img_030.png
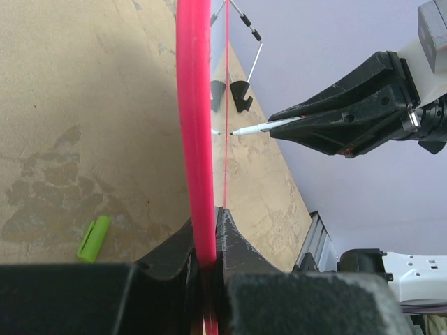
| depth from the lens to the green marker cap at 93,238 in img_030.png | 23 centimeters |
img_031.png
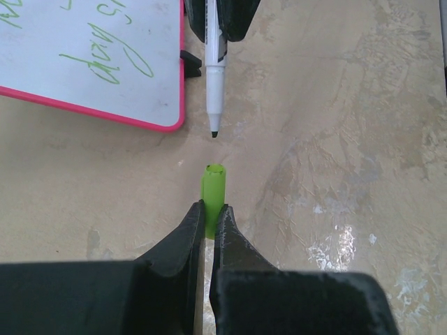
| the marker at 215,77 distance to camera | 12 centimeters |
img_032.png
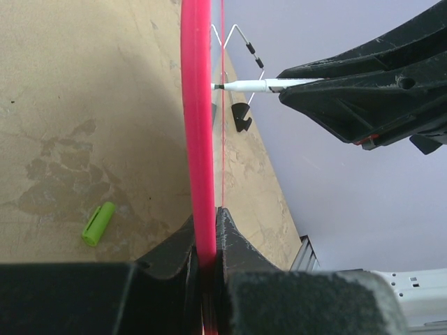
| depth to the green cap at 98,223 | 24 centimeters |
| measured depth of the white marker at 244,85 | 18 centimeters |
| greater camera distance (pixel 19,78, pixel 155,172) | pixel 155,172 |
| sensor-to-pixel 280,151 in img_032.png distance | 78 centimeters |
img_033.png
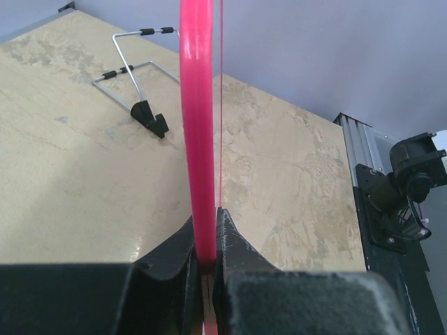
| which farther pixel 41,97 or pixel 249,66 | pixel 249,66 |
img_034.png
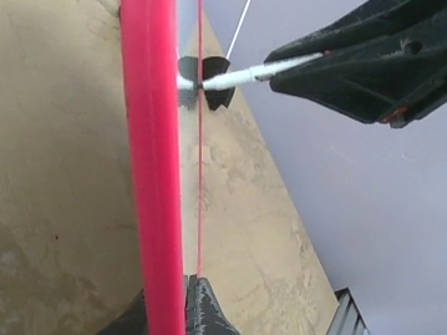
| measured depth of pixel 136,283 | 34 centimeters |
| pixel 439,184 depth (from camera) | 71 centimeters |
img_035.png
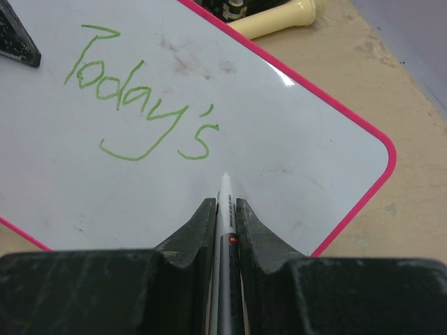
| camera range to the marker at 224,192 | 15 centimeters |
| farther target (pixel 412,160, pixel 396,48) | pixel 396,48 |
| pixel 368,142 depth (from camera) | 22 centimeters |
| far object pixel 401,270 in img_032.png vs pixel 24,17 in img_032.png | pixel 401,270 in img_032.png |
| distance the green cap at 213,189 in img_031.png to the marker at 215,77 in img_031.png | 5 centimeters |
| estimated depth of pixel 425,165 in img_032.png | 64 centimeters |
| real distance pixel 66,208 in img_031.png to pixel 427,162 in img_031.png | 38 centimeters |
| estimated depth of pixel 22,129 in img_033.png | 37 centimeters |
